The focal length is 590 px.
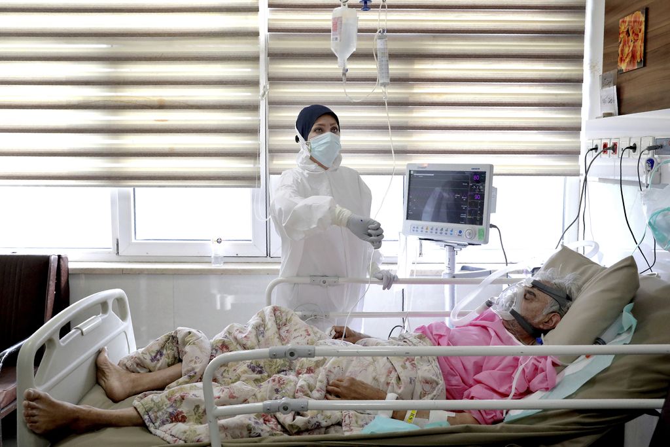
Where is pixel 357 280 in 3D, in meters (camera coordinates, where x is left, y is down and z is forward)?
(-0.09, 0.23, 2.39)

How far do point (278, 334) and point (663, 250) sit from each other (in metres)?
1.50

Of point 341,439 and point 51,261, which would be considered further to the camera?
point 51,261

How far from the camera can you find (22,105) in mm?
3223

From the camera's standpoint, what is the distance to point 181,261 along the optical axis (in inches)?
135

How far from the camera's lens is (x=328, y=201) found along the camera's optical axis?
216 centimetres

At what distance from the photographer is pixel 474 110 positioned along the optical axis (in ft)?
10.7

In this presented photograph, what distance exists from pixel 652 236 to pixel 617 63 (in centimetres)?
85

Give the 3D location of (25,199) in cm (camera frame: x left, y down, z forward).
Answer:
(186, -14, 352)

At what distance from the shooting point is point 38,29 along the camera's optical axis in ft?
10.5

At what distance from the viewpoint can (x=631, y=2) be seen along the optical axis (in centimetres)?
257

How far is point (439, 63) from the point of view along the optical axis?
3.24 metres

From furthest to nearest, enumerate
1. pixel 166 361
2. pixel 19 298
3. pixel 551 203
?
pixel 551 203
pixel 19 298
pixel 166 361

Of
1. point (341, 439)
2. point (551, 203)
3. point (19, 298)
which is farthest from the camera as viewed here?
point (551, 203)

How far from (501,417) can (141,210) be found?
2.50 meters

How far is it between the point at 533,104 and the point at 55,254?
2792mm

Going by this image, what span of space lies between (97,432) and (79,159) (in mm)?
2004

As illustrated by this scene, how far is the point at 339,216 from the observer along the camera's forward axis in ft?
7.02

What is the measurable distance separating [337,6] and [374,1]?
20cm

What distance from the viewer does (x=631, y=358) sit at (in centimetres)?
171

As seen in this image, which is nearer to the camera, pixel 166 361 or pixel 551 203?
pixel 166 361

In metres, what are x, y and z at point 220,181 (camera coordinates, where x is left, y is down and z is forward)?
(0.63, -0.23, 3.26)

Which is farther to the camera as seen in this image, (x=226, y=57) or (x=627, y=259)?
(x=226, y=57)
